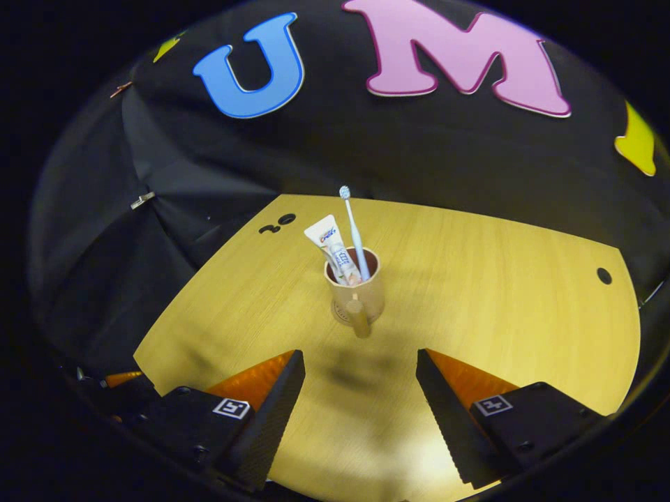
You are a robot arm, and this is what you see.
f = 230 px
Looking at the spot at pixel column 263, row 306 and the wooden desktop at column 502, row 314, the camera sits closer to the wooden desktop at column 502, row 314.
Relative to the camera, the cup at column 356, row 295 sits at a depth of 285 millimetres.
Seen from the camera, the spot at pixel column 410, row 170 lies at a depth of 454 millimetres.
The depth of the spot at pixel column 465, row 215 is 479 millimetres.
